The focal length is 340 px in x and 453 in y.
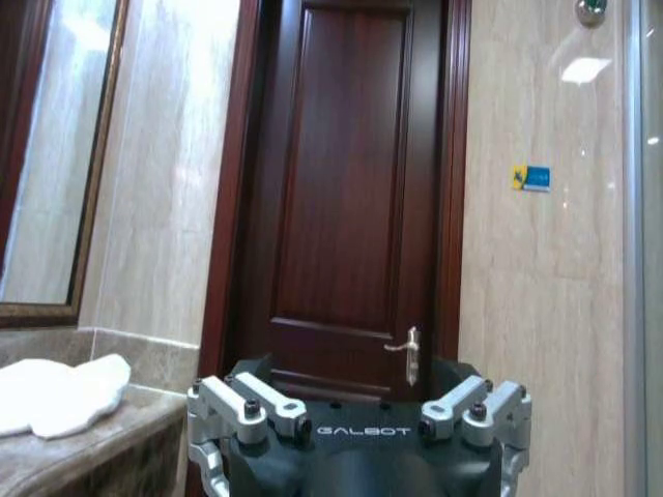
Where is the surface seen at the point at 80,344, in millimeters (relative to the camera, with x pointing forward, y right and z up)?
(1015, -779, -215)

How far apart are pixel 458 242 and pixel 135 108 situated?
3.802 feet

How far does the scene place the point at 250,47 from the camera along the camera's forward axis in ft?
3.820

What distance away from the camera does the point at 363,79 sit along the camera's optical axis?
125.1cm

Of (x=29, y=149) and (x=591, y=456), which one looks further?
(x=29, y=149)

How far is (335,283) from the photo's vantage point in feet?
3.841

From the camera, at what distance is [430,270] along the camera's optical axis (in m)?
1.141

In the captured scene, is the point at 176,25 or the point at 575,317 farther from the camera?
the point at 176,25

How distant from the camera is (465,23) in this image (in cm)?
114.2

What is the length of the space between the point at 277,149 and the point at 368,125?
1.116 feet

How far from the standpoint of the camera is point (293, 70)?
1264 millimetres

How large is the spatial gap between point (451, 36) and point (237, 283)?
962 mm

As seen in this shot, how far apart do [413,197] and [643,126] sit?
71.6 cm

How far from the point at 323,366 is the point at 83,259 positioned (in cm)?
78.3

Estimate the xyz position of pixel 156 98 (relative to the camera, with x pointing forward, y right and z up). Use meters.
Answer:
(1.184, -0.633, 0.403)

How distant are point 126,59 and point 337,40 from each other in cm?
75.3

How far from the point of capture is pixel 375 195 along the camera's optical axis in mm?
1199

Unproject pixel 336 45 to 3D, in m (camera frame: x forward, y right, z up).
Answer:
(1.271, 0.001, 0.584)

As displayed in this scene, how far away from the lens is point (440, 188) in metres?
1.125

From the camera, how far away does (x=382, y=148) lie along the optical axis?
3.994 feet

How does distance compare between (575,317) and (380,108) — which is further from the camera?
(380,108)
